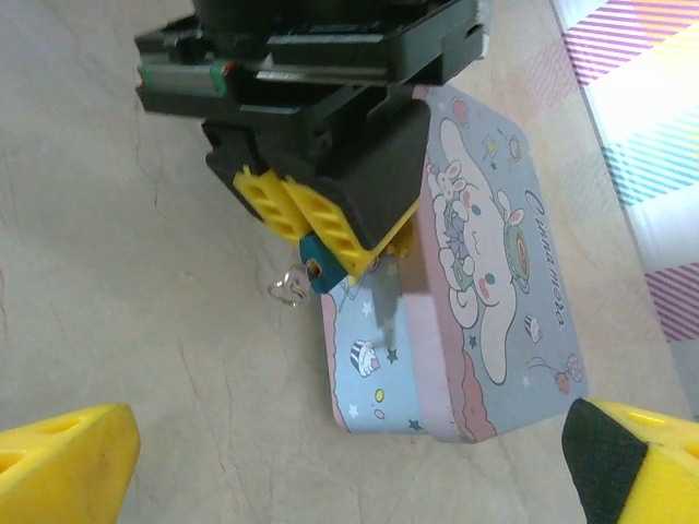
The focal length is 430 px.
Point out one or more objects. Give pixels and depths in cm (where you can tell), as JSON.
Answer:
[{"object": "worktop", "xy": [131, 328], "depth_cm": 18.5}, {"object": "small wire ring", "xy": [287, 287]}, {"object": "teal padlock", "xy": [318, 270], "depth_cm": 17.1}]

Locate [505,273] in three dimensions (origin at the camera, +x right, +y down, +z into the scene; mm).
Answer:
(82, 5, 218)

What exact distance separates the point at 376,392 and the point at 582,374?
127 mm

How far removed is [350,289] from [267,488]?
0.101m

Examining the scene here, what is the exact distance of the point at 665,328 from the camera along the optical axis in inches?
20.65

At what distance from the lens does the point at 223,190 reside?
228mm

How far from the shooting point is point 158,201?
0.207 meters

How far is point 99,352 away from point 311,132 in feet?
0.436

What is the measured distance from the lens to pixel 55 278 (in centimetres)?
17.4

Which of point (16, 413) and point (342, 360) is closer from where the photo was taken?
point (16, 413)

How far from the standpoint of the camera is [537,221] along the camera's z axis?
0.837 feet

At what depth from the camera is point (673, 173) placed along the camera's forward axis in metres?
0.509

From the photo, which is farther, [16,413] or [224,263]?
[224,263]

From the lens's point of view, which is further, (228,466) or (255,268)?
(255,268)

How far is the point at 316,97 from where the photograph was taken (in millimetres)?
115

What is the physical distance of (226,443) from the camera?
194 millimetres

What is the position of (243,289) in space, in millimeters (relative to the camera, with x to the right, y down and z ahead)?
(-52, 13, 219)

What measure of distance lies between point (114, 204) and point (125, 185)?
0.45 inches
